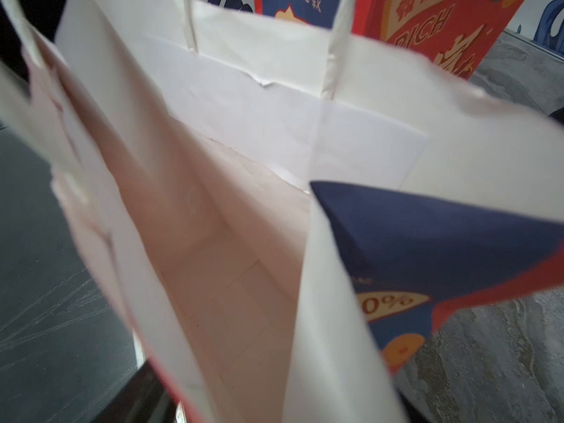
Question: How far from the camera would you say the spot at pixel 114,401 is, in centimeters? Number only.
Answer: 5.8

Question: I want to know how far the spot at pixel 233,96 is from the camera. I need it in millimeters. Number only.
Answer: 110

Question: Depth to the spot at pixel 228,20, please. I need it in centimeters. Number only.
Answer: 9.0

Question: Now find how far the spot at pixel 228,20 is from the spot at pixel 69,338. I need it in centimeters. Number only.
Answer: 37.0

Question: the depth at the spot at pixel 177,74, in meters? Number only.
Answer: 0.121

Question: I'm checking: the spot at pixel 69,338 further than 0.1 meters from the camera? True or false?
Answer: true

